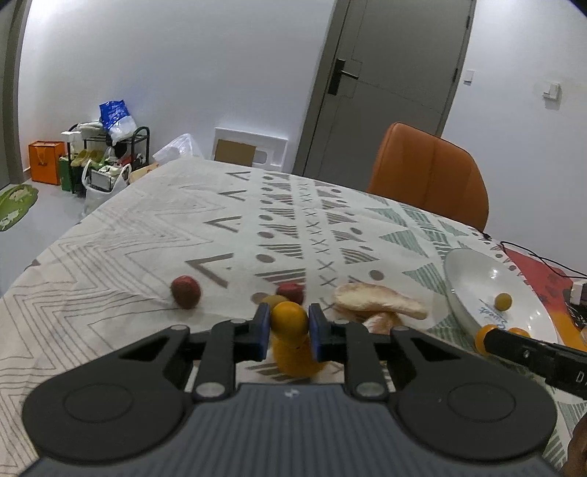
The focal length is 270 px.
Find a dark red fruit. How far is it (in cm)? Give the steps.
Location: (186, 290)
Endpoints: (179, 276), (194, 306)
Size in pixels = √((194 - 179)² + (306 - 276)²) = 34 px
Physical size ≈ 2.6 cm
Distance from the camera = focal length · physical size / size in pixels = 270 · 2.6 / 34 = 20.6 cm
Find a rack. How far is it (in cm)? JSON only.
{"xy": [141, 134], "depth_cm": 152.7}
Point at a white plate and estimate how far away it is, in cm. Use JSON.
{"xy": [476, 279], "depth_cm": 32.3}
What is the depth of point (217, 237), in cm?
28.6
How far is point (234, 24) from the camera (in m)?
1.198
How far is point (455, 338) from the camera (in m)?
0.235
